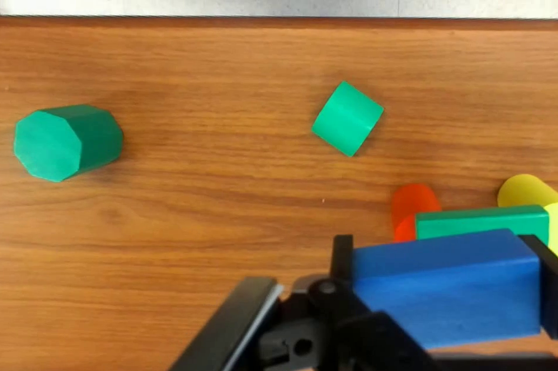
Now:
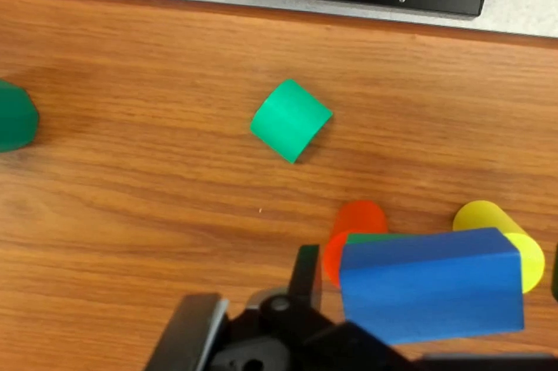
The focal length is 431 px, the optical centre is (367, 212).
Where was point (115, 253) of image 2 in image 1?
[198, 248]
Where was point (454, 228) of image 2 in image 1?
[499, 203]
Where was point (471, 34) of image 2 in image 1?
[504, 25]
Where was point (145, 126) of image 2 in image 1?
[217, 134]
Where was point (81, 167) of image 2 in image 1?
[163, 176]
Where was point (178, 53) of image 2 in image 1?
[242, 67]
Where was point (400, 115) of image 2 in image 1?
[444, 105]
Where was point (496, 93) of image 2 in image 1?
[531, 76]
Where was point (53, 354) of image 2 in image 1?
[150, 341]
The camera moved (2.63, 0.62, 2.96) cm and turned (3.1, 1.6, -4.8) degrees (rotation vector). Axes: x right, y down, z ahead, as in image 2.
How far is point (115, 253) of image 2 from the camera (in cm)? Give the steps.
Match in image 1: (198, 248)
Lens distortion: small
Corrected for the turn = (198, 248) rotated by (-3.1, -1.6, 4.8) degrees = (180, 257)
Disparity in x = 180 - 115 = 65 px
Pixels from centre = 180 - 367 = -187 px
Depth = (focal length · move right - pixels from centre · move ahead) / disparity = (431 · 2.63 - (-187) · 2.96) / 65 = (1133.53 - (-553.52)) / 65 = 1687.05 / 65 = 26.0 cm
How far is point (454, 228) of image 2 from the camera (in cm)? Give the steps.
Match in image 1: (499, 203)
Lens distortion: small
Corrected for the turn = (499, 203) rotated by (-3.1, -1.6, 4.8) degrees = (485, 237)
Disparity in x = 485 - 454 = 31 px
Pixels from centre = 485 - 367 = 118 px
Depth = (focal length · move right - pixels from centre · move ahead) / disparity = (431 · 2.63 - 118 · 2.96) / 31 = (1133.53 - 349.28) / 31 = 784.25 / 31 = 25.3 cm
